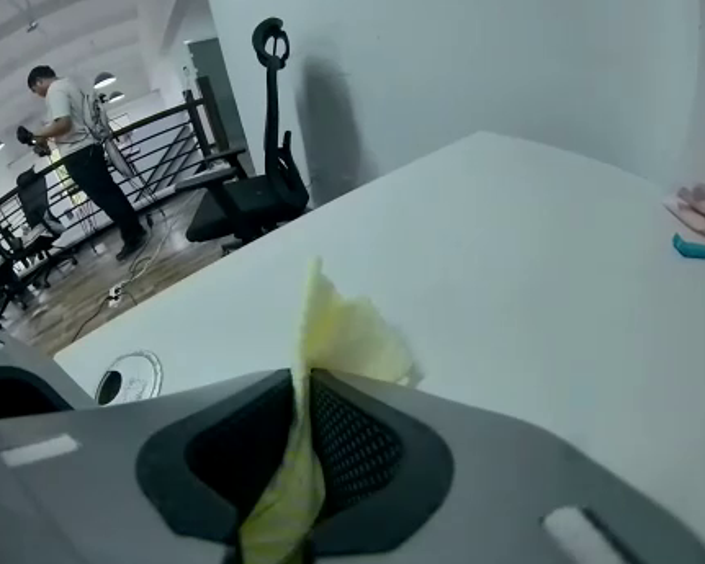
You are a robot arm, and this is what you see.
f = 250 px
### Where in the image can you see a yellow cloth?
(341, 329)

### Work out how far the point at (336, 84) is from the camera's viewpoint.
Maybe 83.5 cm.

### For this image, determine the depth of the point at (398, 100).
Roughly 70.6 cm from the viewpoint.

